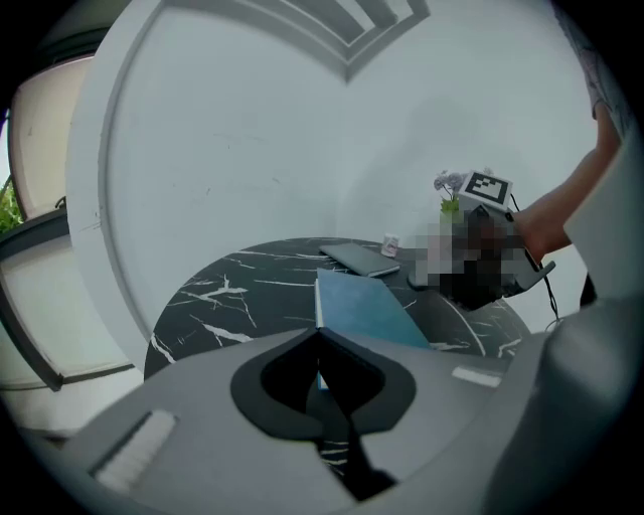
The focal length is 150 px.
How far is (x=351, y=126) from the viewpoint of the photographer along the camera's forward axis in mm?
653

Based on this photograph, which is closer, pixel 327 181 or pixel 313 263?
pixel 313 263

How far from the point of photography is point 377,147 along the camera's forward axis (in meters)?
0.601

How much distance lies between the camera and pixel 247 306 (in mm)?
230

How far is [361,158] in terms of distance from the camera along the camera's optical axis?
0.670 metres

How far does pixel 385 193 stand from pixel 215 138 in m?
0.685

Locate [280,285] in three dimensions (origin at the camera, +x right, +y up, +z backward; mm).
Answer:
(-83, -62, -300)

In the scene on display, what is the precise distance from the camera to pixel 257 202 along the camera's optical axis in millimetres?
504

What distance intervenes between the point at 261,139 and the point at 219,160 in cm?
16.3

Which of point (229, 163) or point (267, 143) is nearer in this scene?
point (229, 163)

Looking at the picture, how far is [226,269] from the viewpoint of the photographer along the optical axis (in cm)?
34.6

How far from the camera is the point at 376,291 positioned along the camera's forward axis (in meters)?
0.268

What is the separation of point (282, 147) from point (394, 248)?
55.7cm

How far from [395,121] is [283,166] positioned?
54.7 cm

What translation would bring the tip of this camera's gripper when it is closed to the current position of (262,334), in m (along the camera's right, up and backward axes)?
(-0.085, -0.052, -0.071)

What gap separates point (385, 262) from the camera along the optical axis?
420mm

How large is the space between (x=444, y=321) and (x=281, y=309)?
279 millimetres

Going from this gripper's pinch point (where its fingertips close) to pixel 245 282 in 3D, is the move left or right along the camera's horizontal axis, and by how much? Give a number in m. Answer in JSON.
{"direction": "left", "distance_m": 0.167}

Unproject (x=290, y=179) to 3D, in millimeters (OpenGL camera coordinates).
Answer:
(-122, 305, -569)

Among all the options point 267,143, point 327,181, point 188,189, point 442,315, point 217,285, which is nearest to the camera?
point 442,315

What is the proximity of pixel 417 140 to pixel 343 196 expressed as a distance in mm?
449

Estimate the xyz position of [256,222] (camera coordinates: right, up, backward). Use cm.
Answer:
(-23.6, 11.8, -52.5)

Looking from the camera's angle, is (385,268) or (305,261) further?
(305,261)

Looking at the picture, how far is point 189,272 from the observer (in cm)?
39.2

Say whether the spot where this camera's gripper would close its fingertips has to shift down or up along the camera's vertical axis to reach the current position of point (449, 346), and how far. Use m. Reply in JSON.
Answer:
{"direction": "down", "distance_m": 0.077}

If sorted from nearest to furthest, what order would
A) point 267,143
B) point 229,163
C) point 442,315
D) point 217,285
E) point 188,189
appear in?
point 442,315 → point 217,285 → point 188,189 → point 229,163 → point 267,143

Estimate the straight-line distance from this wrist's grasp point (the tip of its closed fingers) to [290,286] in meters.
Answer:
0.203
